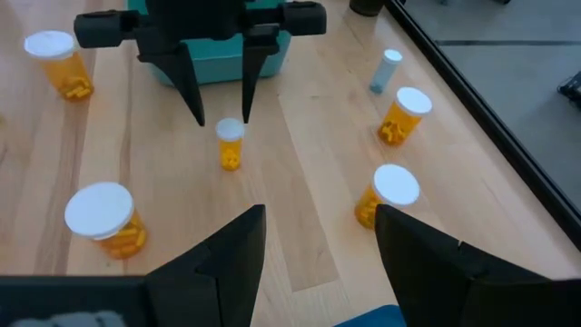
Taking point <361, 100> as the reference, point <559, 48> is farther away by 2.033 meters.
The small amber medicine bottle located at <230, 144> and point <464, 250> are 0.251 meters apart.
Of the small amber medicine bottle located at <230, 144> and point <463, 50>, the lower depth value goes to the small amber medicine bottle located at <230, 144>.
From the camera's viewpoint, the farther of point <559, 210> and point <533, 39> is point <533, 39>.
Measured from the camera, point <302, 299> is 0.267 meters away.
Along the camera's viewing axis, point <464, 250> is 0.070 meters out.
